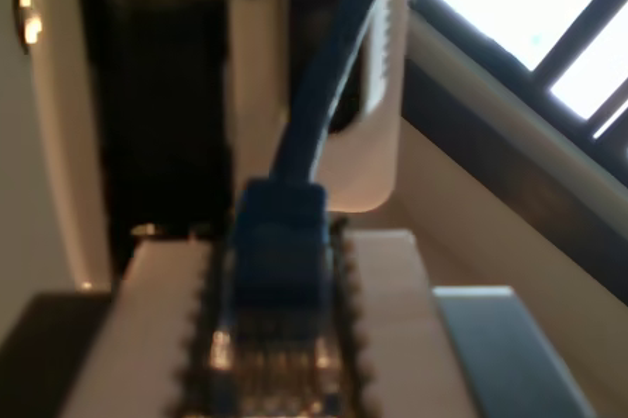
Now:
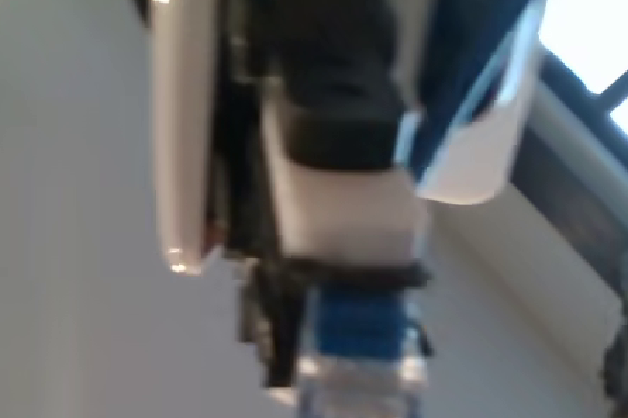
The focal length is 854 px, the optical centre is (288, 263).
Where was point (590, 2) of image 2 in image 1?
out of view
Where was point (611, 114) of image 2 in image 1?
[551, 89]
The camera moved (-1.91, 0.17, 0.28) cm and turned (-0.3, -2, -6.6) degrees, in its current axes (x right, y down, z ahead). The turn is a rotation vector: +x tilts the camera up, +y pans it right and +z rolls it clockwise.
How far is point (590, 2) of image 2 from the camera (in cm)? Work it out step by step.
In image 1: out of view, so can't triangulate
Depth by eye ≈ 215.5 cm
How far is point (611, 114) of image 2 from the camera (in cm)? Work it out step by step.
In image 1: (551, 89)
Lens distortion: small
With the camera's turn undone = (551, 89) rotated by (0.3, 2, 6.6) degrees = (603, 116)
Disparity in x = 603 − 611 = -8 px, too small to triangulate
Depth by eye ≈ 216.7 cm
